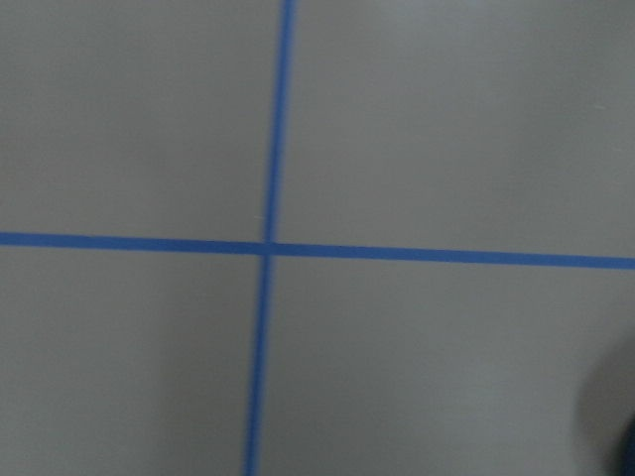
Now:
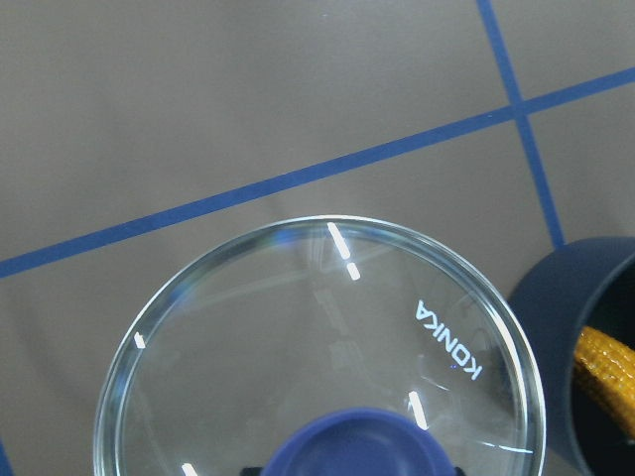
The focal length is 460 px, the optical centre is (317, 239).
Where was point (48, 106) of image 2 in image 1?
[448, 154]
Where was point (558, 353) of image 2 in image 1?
out of view
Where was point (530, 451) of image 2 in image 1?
out of view
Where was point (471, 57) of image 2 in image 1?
out of view
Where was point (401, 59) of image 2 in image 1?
out of view
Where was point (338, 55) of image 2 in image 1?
out of view
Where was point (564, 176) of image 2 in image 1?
out of view
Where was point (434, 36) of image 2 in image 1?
out of view
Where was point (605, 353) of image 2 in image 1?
out of view
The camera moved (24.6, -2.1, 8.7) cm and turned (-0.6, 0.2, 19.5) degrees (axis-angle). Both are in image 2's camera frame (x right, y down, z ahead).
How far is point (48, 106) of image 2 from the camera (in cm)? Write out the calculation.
Match in image 1: (448, 154)
Lens distortion: small
Corrected for the turn = (448, 154) rotated by (0.6, -0.2, -19.5) degrees = (410, 110)
Parallax in x = 410 - 48 = 362 px
Pixels from centre = 410 - 317 = 93 px
Depth = (focal length * move right - pixels from centre * move ahead) / parallax = (460 * 24.6 - 93 * 8.7) / 362 = (11316 - 809.1) / 362 = 10506.9 / 362 = 29.0 cm
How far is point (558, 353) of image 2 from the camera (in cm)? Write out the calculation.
Match in image 1: out of view, so can't triangulate
Depth ≈ 25.4 cm
